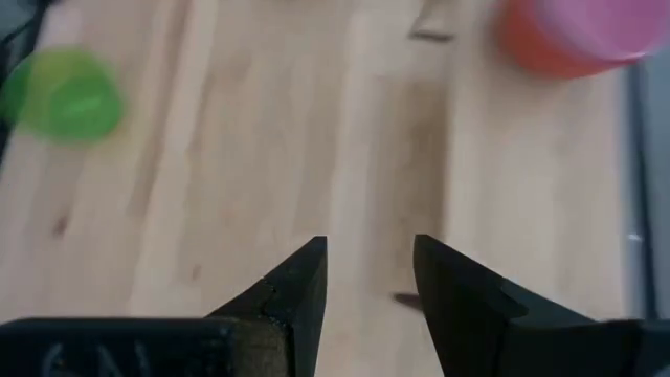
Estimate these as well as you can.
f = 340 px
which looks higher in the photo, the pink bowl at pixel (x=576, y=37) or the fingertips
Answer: the pink bowl at pixel (x=576, y=37)
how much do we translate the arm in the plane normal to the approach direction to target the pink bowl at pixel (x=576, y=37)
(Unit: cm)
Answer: right: 19.1cm, then up: 7.8cm
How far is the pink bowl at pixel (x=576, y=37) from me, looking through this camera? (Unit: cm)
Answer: about 28.2cm
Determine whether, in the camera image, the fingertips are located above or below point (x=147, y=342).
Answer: above
